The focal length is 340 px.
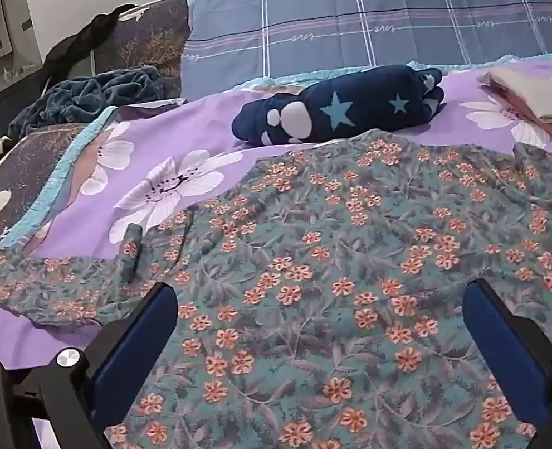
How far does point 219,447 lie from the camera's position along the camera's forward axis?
0.192 metres

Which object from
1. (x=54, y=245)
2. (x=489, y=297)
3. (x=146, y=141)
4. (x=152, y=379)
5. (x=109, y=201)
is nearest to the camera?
(x=489, y=297)

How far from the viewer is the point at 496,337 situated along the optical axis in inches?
3.20

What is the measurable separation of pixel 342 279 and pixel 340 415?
0.119 m

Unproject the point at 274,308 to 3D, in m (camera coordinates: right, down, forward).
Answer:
(-0.002, 0.069, 0.277)

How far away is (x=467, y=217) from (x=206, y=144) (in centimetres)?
51.6

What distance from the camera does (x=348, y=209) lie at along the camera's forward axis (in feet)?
1.162

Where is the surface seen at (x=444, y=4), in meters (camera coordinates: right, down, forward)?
(0.532, -0.710, 0.842)

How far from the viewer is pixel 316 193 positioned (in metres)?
0.386

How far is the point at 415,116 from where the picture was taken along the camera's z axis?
43.6 cm

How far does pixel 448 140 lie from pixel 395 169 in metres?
0.104

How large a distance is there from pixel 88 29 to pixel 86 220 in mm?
1019

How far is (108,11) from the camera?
1204 millimetres

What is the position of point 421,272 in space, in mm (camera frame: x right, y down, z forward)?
(120, 42, 267)

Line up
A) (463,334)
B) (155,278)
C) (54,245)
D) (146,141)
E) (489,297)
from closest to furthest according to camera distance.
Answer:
(489,297)
(463,334)
(155,278)
(54,245)
(146,141)

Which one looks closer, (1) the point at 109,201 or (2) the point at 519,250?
(2) the point at 519,250

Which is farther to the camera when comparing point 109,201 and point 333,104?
point 109,201

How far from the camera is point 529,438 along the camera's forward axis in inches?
5.25

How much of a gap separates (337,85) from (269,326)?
1.249 ft

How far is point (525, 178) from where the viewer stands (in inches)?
11.72

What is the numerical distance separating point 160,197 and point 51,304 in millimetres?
244

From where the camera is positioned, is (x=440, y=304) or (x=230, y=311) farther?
(x=230, y=311)

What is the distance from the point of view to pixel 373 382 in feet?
0.678
